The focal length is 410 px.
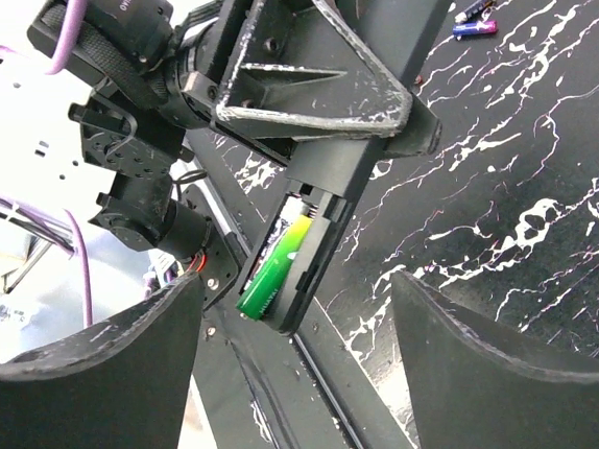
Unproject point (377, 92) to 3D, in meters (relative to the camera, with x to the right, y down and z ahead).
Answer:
(0.026, -0.044, 0.137)

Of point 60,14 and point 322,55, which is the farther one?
point 60,14

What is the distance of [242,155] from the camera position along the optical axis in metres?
0.568

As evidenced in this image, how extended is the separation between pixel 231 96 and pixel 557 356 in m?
0.145

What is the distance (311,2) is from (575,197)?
249 millimetres

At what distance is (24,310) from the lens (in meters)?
0.727

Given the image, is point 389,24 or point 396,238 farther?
point 396,238

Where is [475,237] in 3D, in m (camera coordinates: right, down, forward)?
(0.144, 0.011, 0.332)

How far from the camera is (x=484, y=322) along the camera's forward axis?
0.096 metres

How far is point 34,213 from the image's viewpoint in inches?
28.28

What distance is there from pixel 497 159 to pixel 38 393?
1.210 feet

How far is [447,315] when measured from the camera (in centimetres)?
9.9

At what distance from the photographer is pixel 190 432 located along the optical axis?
41.3cm

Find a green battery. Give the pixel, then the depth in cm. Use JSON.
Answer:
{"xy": [277, 262], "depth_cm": 15.3}

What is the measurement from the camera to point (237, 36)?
18.9 centimetres

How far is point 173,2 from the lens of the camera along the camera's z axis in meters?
0.619

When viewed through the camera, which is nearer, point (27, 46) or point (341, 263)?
point (27, 46)

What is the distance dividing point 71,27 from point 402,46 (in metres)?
0.164
